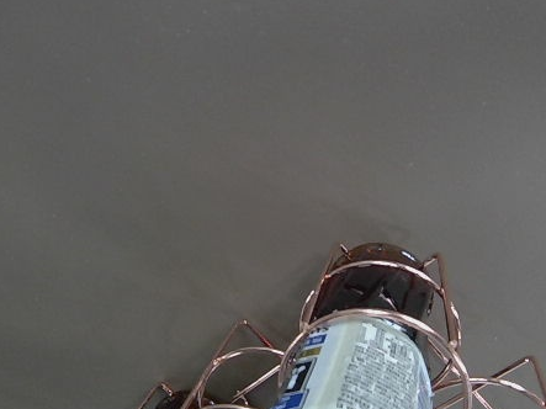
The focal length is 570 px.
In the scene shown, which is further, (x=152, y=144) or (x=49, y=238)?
(x=49, y=238)

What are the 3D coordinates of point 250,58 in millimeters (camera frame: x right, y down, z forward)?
(-13, -83, 329)

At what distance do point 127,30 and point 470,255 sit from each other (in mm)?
251

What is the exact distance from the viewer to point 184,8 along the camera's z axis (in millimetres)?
321

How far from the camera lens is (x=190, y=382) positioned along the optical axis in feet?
1.36

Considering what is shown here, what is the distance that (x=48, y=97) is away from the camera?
1.122 feet

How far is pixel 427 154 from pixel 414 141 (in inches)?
0.45

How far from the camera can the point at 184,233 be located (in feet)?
1.22

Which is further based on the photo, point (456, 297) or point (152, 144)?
point (456, 297)

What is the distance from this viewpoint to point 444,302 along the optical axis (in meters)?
0.38

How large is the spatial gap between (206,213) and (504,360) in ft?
0.77

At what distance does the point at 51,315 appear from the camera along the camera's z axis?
398mm

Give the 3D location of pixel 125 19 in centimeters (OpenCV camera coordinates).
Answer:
(-8.2, -10.3, 32.4)

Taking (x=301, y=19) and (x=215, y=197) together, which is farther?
(x=215, y=197)

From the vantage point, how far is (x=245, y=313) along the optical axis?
0.39 m

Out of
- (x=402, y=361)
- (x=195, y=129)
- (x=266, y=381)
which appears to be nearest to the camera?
(x=402, y=361)

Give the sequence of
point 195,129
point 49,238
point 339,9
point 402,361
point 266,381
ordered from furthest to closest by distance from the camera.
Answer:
point 266,381 → point 49,238 → point 195,129 → point 339,9 → point 402,361

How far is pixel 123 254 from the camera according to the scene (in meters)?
0.38

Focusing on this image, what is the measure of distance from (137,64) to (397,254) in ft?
0.61

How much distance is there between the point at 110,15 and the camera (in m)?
0.32

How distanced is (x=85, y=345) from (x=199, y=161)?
165mm

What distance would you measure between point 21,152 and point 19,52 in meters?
0.06

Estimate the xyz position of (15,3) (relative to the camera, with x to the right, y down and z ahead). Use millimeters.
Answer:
(-143, -112, 323)
